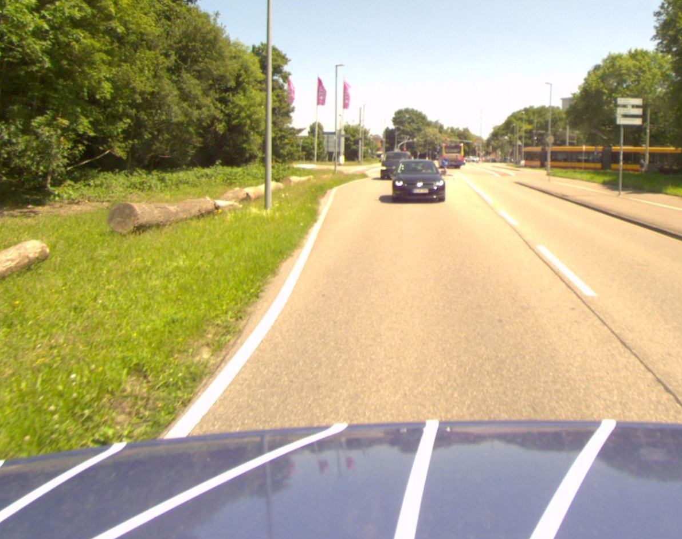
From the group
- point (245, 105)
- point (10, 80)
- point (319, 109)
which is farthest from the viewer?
point (319, 109)

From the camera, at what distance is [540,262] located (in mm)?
7980

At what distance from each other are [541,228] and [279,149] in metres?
25.7

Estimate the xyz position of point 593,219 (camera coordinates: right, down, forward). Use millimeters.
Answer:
(7507, -1374, 14505)

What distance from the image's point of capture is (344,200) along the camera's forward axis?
775 inches

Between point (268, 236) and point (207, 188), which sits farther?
point (207, 188)

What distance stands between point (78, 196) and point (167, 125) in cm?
996

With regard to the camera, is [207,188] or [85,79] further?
[207,188]

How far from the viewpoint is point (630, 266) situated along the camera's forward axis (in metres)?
7.96

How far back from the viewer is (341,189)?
82.8ft

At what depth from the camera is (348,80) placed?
2744 inches

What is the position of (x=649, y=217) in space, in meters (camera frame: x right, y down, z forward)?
(8.95, -1.38, 13.92)

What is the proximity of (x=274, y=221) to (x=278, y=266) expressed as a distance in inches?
122

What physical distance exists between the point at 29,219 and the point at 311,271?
921 centimetres

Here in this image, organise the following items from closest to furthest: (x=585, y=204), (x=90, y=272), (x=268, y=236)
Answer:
(x=90, y=272) → (x=268, y=236) → (x=585, y=204)

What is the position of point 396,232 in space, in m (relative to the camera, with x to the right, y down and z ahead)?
(1.24, -0.79, 11.24)

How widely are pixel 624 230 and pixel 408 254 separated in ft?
22.6

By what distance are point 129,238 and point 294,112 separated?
28.3 m

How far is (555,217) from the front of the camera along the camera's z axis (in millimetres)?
14600

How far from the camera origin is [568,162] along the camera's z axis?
6577 centimetres

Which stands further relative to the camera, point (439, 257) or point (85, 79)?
point (85, 79)

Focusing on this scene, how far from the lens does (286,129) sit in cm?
3472

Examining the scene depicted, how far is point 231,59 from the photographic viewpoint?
24.0m
